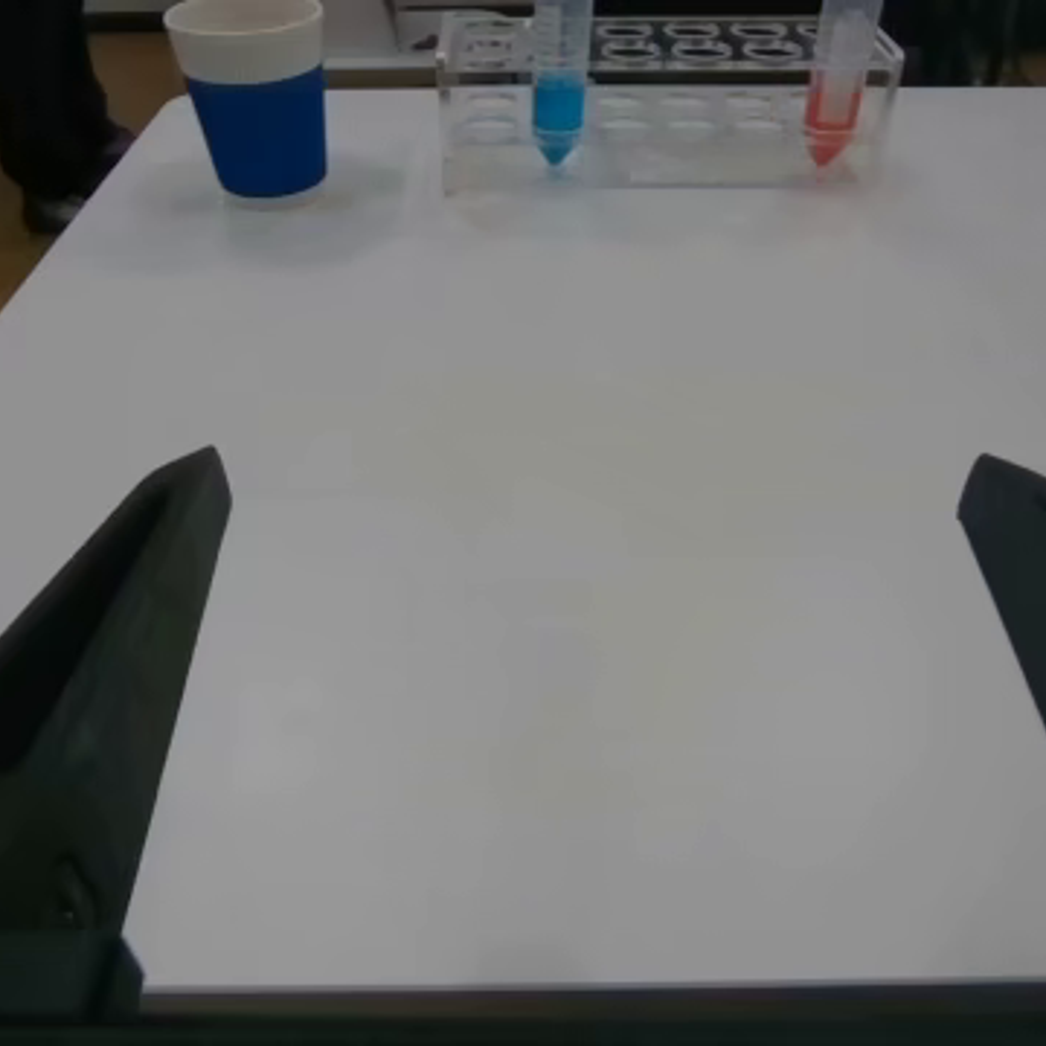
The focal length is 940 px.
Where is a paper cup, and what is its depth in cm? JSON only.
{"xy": [251, 42], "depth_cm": 43.6}
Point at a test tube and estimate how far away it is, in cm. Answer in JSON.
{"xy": [559, 111], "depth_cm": 49.2}
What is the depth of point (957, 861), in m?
0.234
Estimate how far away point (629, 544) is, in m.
0.317
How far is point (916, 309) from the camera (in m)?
0.426
